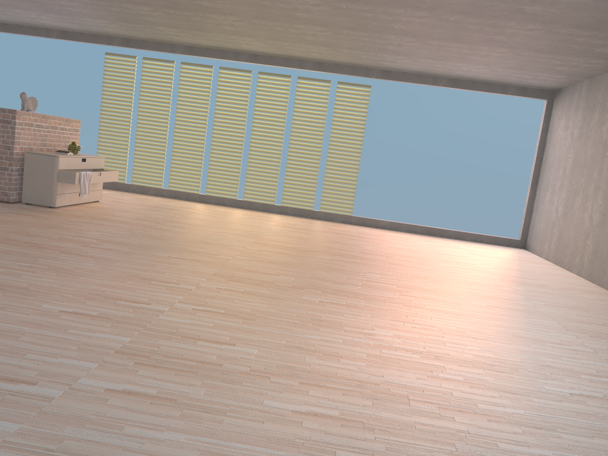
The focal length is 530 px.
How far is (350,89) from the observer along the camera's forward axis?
8.33 metres

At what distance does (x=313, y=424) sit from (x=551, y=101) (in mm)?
7644

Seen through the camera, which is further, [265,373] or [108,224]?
[108,224]

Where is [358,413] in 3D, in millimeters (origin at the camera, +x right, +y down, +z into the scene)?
(217, 735, 2085)

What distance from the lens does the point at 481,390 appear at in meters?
2.47

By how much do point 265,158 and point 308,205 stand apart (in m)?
1.03

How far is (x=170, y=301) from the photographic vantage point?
319cm

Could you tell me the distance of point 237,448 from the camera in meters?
1.73

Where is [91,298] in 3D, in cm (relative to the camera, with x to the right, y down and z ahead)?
(-123, 41, 304)

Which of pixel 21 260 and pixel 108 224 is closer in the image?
pixel 21 260

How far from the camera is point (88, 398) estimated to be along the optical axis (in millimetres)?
1918

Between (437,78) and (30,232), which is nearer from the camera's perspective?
(30,232)

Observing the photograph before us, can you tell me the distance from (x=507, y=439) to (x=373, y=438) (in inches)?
21.7

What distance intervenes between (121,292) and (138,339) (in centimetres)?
80

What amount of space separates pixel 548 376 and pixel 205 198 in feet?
22.1

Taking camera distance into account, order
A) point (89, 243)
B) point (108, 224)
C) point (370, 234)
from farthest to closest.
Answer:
point (370, 234)
point (108, 224)
point (89, 243)

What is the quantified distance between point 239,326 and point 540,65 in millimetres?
5453

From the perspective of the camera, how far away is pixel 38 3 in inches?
271

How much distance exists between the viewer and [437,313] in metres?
3.75

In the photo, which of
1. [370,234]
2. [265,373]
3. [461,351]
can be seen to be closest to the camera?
[265,373]

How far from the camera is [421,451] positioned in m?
1.86

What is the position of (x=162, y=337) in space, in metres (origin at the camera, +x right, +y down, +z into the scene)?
(-0.70, 0.54, 2.60)

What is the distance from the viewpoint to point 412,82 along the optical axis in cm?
821
